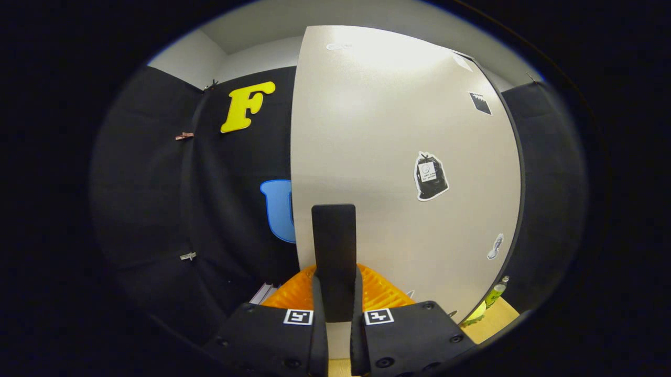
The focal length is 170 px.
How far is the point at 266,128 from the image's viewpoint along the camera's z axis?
58.4cm

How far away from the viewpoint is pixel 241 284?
1.949 feet

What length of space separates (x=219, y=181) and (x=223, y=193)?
6.0 centimetres

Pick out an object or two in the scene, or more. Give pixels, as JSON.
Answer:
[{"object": "pale cabinet door", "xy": [398, 131]}]

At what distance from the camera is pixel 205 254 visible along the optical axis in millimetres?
546

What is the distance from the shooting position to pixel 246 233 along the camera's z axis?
0.596 metres

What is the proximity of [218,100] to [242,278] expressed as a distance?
98.1cm

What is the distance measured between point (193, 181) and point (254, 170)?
31.8 centimetres

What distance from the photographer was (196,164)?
1.806 feet

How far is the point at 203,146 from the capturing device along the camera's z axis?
0.558 m

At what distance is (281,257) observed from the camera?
0.610 m

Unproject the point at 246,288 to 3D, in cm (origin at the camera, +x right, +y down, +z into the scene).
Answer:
(-43.6, 49.6, 59.8)

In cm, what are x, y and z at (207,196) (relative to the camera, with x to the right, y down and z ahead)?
(-55.3, 0.6, 56.6)

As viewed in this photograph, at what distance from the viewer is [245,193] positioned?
596 millimetres
